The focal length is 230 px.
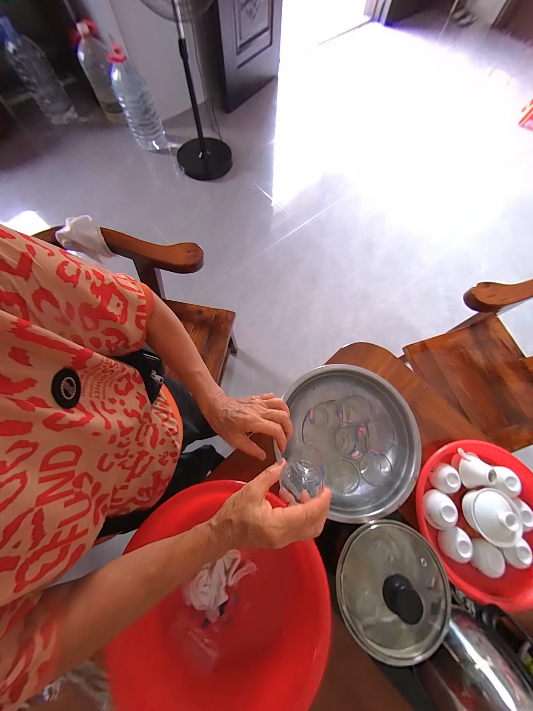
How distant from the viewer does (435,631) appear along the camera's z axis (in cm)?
32.7

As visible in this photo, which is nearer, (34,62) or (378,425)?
(378,425)

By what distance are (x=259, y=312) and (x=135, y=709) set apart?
4.250ft

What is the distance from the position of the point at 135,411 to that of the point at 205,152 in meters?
2.27

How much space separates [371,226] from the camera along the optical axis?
1621 millimetres

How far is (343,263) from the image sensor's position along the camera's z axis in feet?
5.02

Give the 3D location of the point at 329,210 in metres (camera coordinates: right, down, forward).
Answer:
(0.465, -1.075, 1.675)

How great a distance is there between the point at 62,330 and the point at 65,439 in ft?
0.34

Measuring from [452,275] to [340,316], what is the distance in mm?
886

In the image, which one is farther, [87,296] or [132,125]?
[132,125]

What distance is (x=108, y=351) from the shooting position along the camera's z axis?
0.28m

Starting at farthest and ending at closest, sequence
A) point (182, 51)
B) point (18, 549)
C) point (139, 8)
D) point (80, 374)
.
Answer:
1. point (182, 51)
2. point (139, 8)
3. point (80, 374)
4. point (18, 549)

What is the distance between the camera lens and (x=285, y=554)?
0.42 metres

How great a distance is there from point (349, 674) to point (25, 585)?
49.3 cm

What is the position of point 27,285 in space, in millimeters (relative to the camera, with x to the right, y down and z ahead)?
(-192, -56, 182)

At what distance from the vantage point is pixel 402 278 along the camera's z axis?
4.998ft

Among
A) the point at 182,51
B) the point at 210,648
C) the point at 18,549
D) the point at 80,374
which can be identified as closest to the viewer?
the point at 18,549

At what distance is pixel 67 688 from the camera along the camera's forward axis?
0.33 metres

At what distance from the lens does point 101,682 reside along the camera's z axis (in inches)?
11.57

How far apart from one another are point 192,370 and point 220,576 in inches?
13.49

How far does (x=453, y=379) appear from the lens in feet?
2.89

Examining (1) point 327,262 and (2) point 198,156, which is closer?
(1) point 327,262

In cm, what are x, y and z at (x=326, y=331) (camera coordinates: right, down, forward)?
(35.8, -14.7, 135.8)
